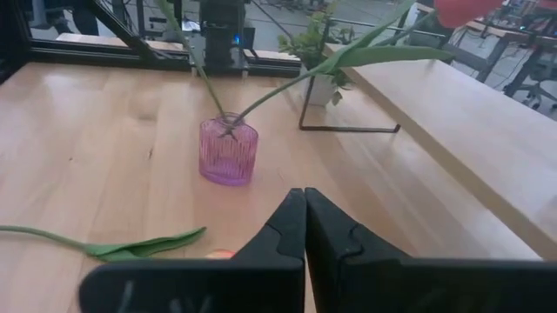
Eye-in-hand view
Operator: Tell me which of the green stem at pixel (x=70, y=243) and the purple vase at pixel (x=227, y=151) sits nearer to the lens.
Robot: the green stem
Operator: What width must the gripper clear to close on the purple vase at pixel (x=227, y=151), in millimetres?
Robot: 66 millimetres
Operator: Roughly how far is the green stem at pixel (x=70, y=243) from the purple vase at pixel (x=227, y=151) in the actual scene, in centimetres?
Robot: 16.6 centimetres
